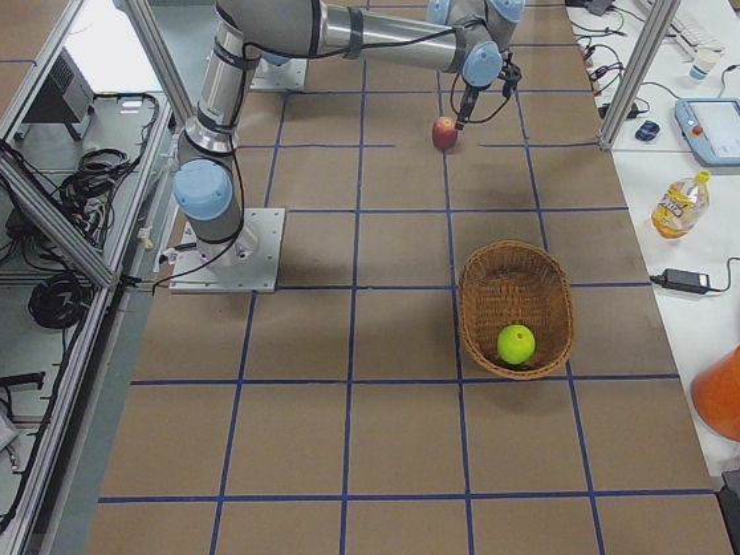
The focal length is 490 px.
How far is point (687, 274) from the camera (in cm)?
126.3
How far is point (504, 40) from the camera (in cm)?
103.8
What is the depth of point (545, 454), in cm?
98.1
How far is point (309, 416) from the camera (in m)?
1.02
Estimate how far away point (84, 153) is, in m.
2.32
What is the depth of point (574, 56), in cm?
163.1
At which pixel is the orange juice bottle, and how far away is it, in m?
(682, 207), 1.263 m
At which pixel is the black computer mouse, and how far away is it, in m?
(649, 130), 1.529 m
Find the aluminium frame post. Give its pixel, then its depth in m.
(658, 25), 1.101 m
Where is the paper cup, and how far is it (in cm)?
(704, 59), 162.3 cm
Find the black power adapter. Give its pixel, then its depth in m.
(682, 280), 1.256 m
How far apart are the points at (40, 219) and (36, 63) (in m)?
0.50
